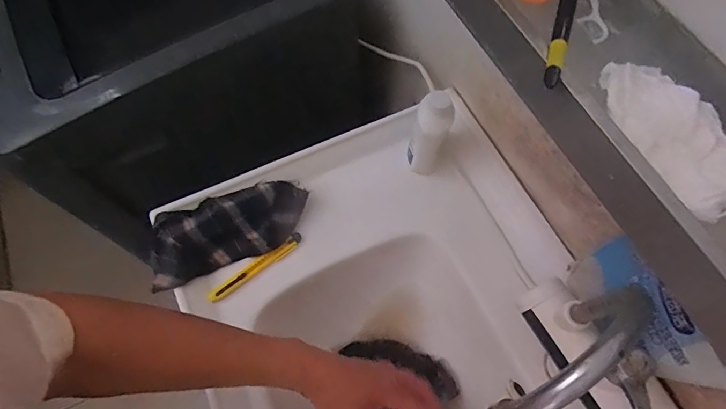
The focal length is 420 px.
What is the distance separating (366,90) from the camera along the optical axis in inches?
31.91

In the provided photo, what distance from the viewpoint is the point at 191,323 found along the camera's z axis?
1.239 feet

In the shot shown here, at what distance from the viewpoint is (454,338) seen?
619 millimetres

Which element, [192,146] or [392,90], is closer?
[192,146]

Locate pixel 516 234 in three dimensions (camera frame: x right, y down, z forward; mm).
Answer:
(216, 43, 599)

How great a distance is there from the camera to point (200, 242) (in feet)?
1.74

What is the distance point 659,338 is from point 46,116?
2.416 ft

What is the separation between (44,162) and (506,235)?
655mm

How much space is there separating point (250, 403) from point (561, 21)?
0.49m

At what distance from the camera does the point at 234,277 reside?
0.54 m

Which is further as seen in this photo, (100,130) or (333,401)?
(100,130)

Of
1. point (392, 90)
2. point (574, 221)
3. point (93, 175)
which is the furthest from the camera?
point (392, 90)

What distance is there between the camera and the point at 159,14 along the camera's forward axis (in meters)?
0.62

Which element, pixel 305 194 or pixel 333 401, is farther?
pixel 305 194

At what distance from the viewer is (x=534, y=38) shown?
11.64 inches

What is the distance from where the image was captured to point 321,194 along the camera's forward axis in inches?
23.83

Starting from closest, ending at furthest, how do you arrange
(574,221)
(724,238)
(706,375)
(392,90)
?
(724,238) → (706,375) → (574,221) → (392,90)

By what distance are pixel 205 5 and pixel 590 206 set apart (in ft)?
2.03

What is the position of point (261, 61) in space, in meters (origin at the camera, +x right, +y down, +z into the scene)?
(-0.157, -0.222, 0.657)

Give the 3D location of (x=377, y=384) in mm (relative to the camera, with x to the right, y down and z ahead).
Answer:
(15, 180, 425)

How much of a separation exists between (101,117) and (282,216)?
28.2 centimetres

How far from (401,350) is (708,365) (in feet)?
1.19

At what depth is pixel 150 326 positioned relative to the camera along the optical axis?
1.155ft
